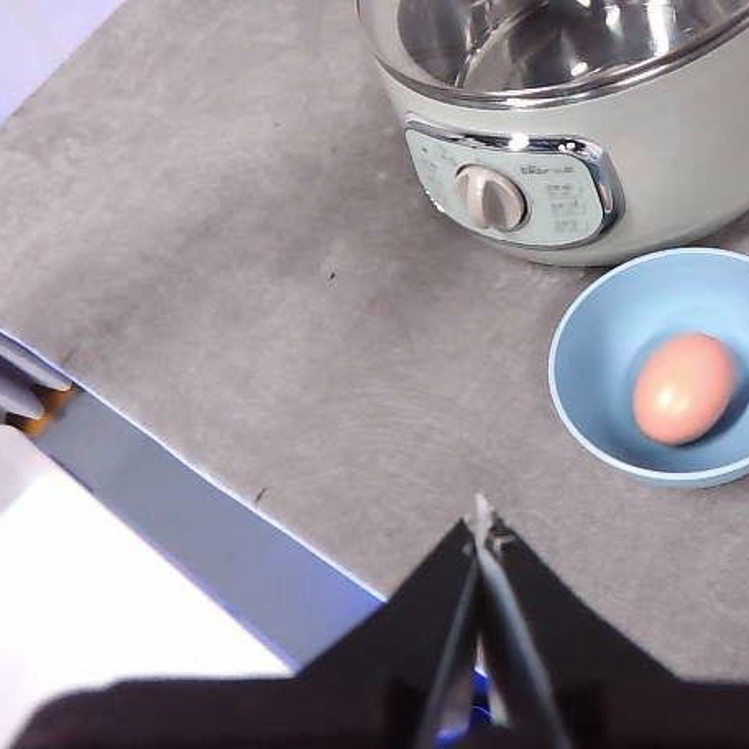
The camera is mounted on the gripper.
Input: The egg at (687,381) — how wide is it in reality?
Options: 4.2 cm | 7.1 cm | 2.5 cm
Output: 4.2 cm
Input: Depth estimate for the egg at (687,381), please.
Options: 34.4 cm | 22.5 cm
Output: 34.4 cm
